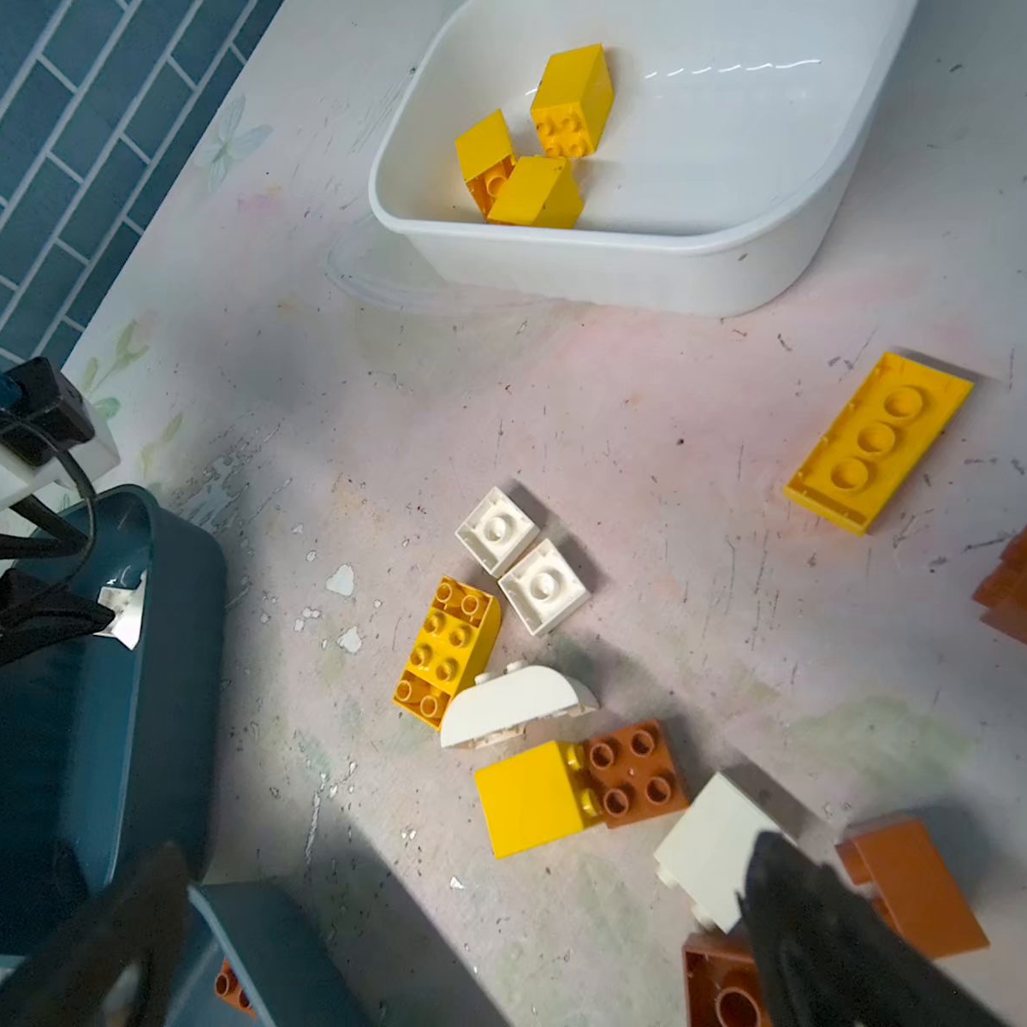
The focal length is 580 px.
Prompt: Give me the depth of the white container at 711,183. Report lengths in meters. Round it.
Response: 0.30

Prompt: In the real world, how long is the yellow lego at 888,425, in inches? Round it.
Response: 3

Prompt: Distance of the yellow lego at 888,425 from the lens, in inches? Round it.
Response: 9

